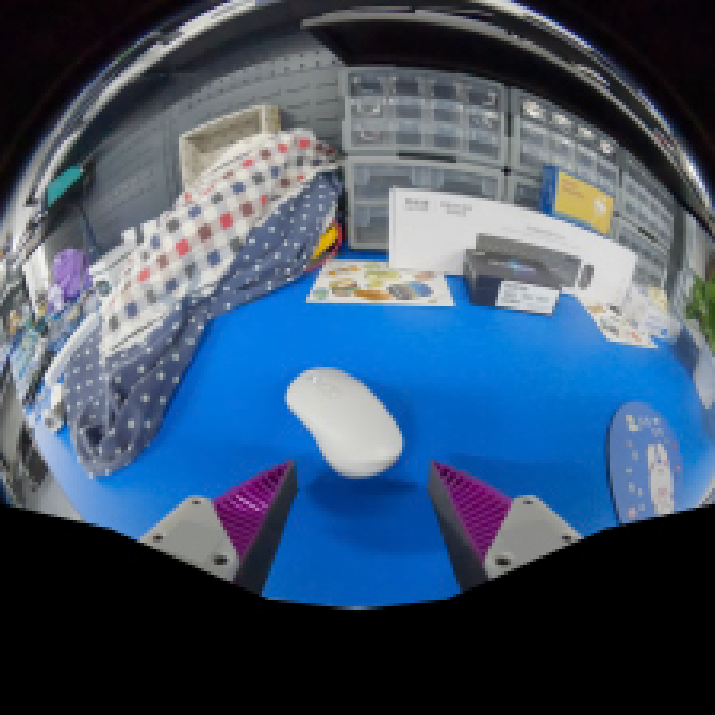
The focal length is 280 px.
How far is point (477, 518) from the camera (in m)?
0.090
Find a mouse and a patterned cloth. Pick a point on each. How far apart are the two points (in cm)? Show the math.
Mouse: pixel (352, 429), depth ~ 20.3 cm
Patterned cloth: pixel (196, 244), depth ~ 30.0 cm
Gap in the image plane ~ 29.0 cm
Depth gap = 30.0 - 20.3 = 9.7 cm
Total distance = sqrt(gap in the image plane**2 + depth gap**2) = sqrt(29.0**2 + 9.7**2) = 30.6 cm
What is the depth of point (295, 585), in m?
0.136
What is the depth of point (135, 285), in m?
0.277
